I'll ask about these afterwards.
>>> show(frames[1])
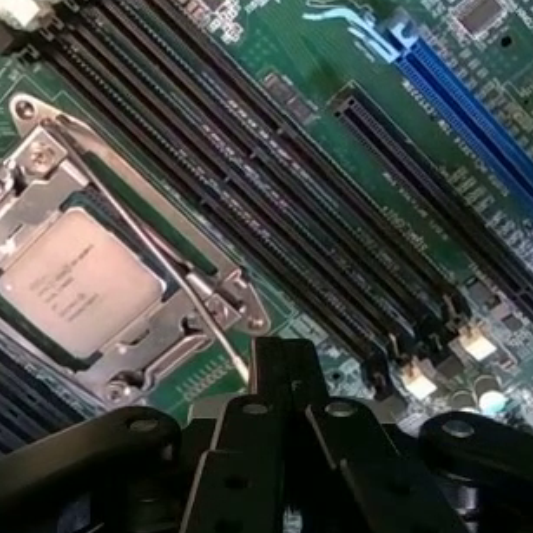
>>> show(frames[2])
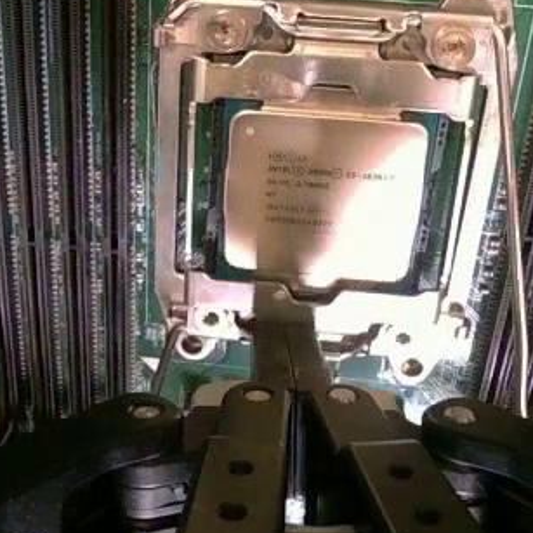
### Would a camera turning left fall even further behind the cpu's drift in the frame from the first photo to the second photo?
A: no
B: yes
B

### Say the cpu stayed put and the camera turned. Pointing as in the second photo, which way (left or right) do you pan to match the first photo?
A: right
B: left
A

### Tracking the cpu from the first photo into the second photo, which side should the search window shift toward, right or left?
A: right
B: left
A

